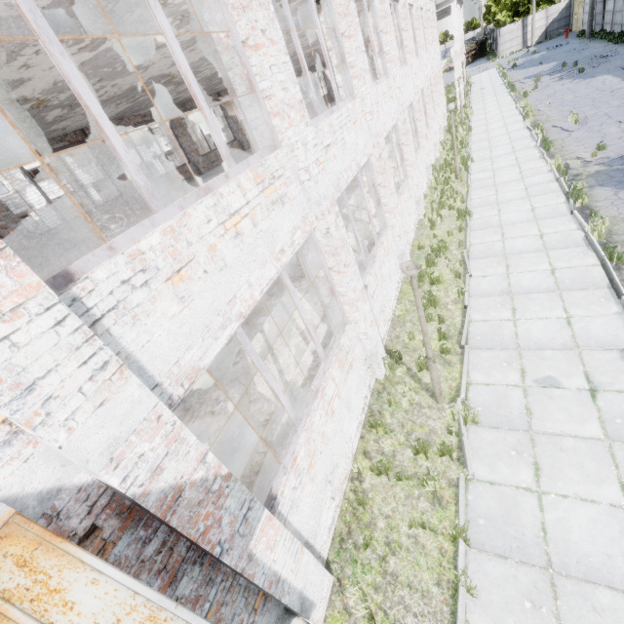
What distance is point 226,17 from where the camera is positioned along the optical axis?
3893mm

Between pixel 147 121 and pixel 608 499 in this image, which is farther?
pixel 147 121

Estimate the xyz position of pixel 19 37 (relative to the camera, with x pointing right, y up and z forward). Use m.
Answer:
(-4.09, 3.83, 4.35)

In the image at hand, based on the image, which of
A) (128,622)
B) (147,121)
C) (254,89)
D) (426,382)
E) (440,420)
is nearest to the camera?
(128,622)

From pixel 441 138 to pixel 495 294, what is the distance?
19685 millimetres

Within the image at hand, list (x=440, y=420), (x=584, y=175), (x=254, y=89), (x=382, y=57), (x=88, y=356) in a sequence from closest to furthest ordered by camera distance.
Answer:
(x=88, y=356), (x=254, y=89), (x=440, y=420), (x=382, y=57), (x=584, y=175)

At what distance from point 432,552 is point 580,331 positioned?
211 inches

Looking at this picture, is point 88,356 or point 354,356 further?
point 354,356

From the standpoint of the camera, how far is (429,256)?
400 inches

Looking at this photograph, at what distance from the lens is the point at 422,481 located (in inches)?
204

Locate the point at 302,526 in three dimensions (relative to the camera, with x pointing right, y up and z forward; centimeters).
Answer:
(-13, -309, 450)

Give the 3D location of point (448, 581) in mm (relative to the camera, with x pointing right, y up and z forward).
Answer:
(1893, -3726, 4312)

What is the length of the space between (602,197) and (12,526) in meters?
14.7

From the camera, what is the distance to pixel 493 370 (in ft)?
21.7

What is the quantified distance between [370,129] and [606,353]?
7305mm

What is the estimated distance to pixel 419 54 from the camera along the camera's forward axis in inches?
671

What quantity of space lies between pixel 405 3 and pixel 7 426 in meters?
18.2

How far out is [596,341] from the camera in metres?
6.27

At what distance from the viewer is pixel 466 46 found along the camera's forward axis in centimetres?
5816

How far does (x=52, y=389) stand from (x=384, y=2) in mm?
13495

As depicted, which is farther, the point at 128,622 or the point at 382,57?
the point at 382,57

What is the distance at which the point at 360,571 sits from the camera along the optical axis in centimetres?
475

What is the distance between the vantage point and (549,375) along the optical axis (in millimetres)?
6090
